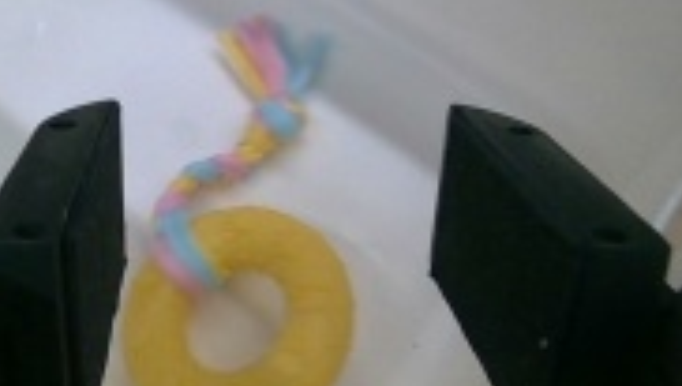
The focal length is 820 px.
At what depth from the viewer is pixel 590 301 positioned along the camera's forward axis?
78mm

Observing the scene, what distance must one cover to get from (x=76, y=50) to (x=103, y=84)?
0.67 inches

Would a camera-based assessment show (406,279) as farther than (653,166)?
Yes

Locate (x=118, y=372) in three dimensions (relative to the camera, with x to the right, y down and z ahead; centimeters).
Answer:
(-7.1, 5.7, 25.2)

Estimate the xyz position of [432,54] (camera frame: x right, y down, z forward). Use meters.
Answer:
(0.030, -0.048, 0.287)

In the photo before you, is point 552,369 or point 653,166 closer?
point 552,369

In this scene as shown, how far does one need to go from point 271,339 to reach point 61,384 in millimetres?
186

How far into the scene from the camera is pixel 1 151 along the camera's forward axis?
0.885ft

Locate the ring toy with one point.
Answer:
(241,324)

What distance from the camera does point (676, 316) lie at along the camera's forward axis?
0.075 meters

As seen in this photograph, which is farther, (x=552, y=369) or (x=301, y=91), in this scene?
(x=301, y=91)

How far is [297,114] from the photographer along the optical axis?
11.17 inches

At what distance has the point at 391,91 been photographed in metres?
0.286

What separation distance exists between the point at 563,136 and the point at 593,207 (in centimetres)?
19.6

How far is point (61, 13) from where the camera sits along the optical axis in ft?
0.944

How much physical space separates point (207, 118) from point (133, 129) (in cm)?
2.7

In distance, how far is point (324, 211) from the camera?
0.274 meters

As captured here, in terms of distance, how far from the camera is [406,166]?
282 millimetres
